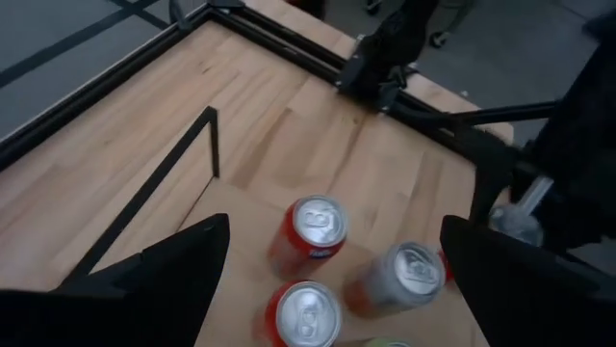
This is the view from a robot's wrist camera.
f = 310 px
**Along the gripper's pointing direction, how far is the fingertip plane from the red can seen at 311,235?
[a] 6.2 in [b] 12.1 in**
[a] 6.2 in

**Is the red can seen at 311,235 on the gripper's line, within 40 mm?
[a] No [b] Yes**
[a] No

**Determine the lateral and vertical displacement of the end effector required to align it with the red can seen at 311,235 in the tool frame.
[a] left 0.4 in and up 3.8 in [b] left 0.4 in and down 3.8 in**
[b] left 0.4 in and down 3.8 in

